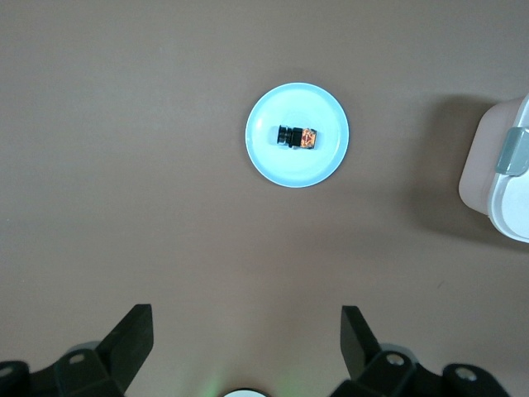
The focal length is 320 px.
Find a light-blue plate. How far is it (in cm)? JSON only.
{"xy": [302, 105], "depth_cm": 57.7}
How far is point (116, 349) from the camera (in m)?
0.115
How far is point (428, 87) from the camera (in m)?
0.567
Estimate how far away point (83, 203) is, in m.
0.631
